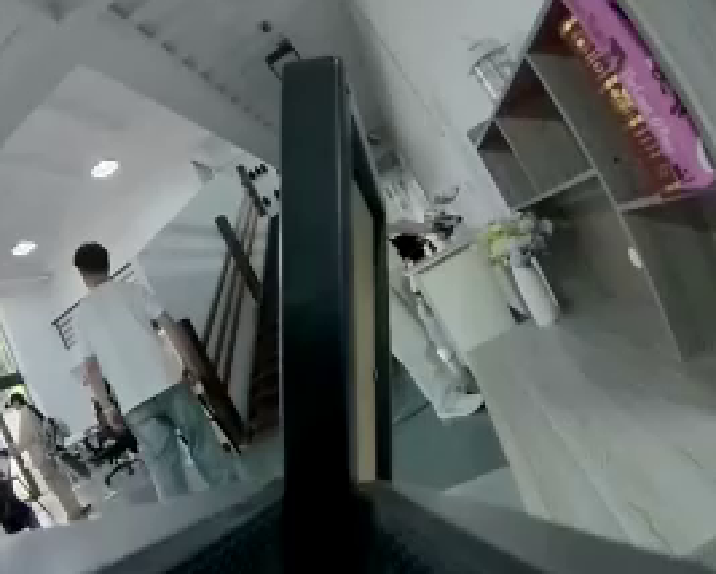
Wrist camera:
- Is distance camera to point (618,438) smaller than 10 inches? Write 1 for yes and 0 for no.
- 0
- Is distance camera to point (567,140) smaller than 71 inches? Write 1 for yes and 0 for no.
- 1
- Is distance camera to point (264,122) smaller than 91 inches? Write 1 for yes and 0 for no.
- 0
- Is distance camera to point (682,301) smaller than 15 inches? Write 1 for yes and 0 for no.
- 0
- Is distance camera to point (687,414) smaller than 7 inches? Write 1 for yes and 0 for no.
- 0
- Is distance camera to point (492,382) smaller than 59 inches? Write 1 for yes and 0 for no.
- 1
